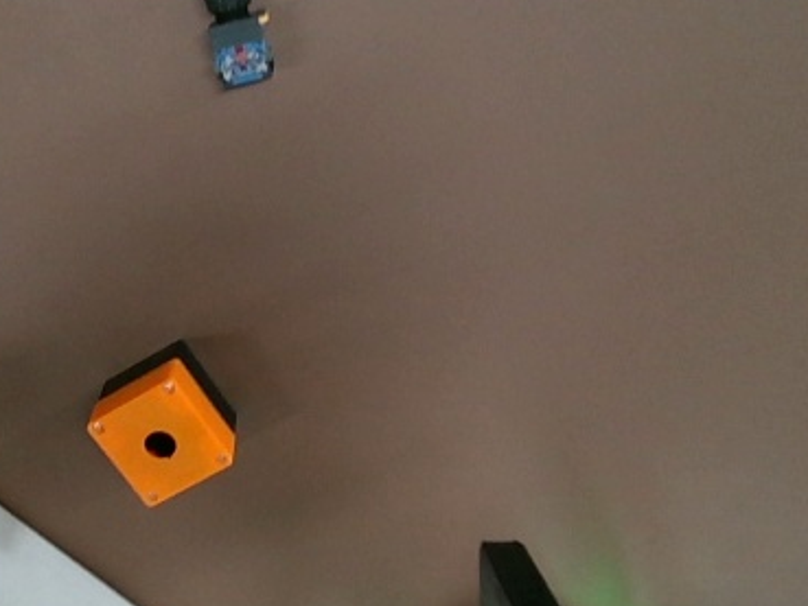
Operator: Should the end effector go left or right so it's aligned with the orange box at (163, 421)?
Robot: left
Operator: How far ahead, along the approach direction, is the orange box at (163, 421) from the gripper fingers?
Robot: ~0.409 m
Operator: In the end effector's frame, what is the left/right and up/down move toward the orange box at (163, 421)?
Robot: left 0.071 m, down 0.105 m
